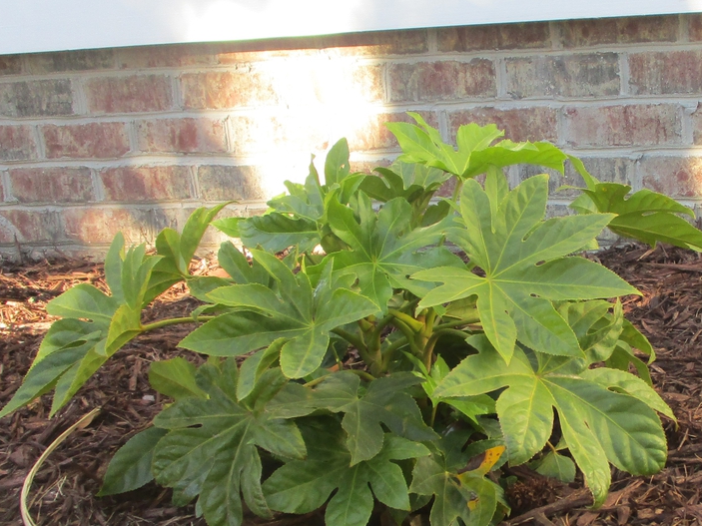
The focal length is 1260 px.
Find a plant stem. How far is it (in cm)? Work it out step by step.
Pixel: (172, 322)
Endpoints: (140, 329), (213, 316)
Size in the image = sqrt((213 - 140)^2 + (329 - 316)^2) = 74 px
Real size ≈ 9.4 cm
Depth = focal length * real size / size in the image = 1260 * 9.4 / 74 = 160.1 cm
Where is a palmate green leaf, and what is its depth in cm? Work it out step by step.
Pixel: (576, 411)
Endpoints: (456, 368), (664, 452)
Size in the image = sqrt((664 - 456)^2 + (452 - 368)^2) = 224 px
Real size ≈ 27.4 cm
Depth = focal length * real size / size in the image = 1260 * 27.4 / 224 = 154.1 cm
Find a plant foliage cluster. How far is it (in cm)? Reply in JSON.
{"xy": [387, 345], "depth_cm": 173.0}
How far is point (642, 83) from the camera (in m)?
2.513
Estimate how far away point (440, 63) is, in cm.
258.6
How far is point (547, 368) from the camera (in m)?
1.584
